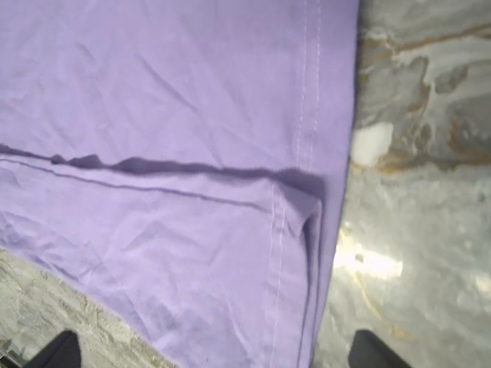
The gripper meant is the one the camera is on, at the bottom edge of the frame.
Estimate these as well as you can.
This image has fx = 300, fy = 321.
Relative to the end effector, the lavender fabric at (104, 70) falls on the left.
To bring the jaws onto the lavender fabric at (104, 70) vertically in the wrist view, the gripper should travel 60 mm up.
